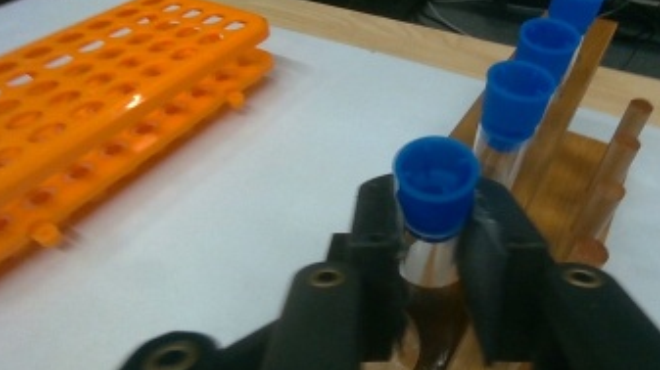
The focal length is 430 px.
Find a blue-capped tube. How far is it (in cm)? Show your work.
Pixel: (521, 85)
Opposite edges: (482, 108), (534, 131)
Size in the image = sqrt((534 - 482)^2 + (131 - 108)^2) = 57 px
Physical size ≈ 1.4 cm
Depth = focal length * physical size / size in the image = 430 * 1.4 / 57 = 10.6 cm
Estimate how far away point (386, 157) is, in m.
0.27
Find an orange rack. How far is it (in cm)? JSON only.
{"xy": [87, 98], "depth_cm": 23.8}
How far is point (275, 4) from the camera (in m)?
0.48
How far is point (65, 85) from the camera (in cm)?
24.9
